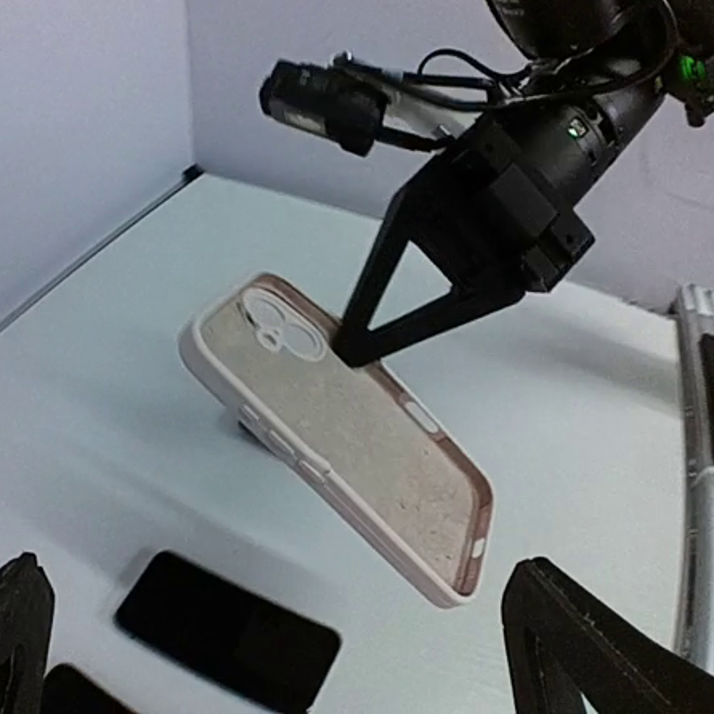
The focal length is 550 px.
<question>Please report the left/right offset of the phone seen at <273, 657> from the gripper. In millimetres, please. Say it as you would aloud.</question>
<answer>Left by five millimetres</answer>
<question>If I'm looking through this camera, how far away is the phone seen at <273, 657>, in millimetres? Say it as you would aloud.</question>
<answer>Three hundred ten millimetres</answer>
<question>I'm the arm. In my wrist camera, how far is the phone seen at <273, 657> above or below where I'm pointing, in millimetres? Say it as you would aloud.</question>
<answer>Down by two hundred forty-three millimetres</answer>
